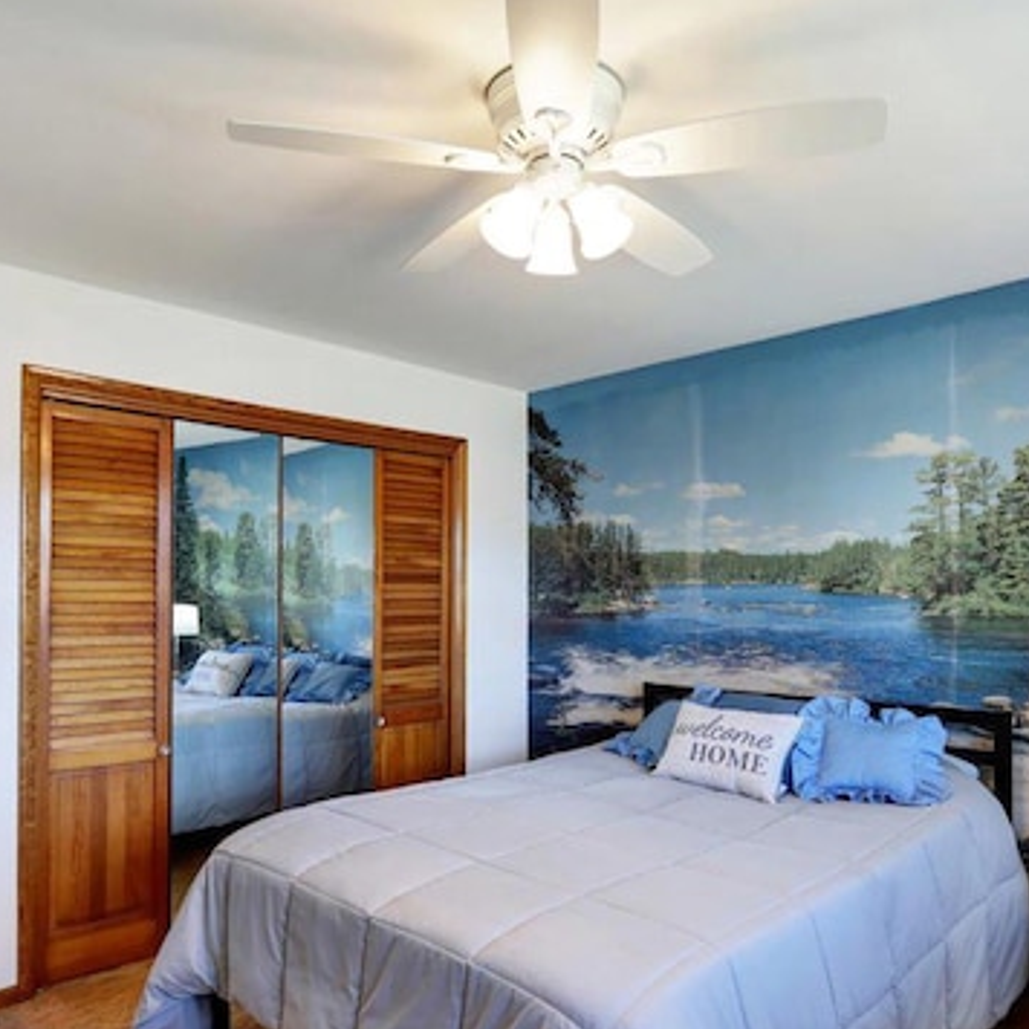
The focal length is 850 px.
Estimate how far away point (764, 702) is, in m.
3.32
